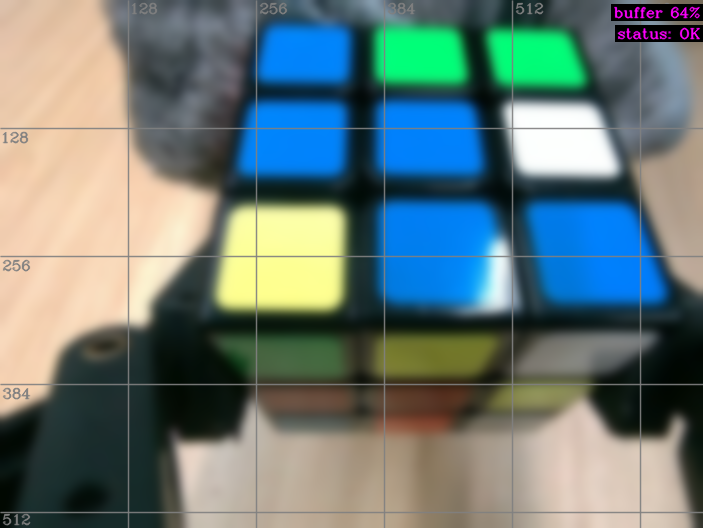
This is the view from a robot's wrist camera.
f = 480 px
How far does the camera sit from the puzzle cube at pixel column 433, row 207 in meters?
Roughly 0.071 metres.

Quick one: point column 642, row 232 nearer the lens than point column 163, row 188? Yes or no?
Yes.

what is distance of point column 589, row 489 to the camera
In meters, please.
Roughly 0.140 metres.

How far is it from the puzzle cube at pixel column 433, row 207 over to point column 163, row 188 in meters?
Roughly 0.193 metres.

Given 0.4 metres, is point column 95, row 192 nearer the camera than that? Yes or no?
Yes.

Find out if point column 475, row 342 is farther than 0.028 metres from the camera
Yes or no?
Yes.

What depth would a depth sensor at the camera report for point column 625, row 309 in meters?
Roughly 0.062 metres.

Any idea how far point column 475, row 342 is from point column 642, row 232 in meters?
Roughly 0.030 metres.

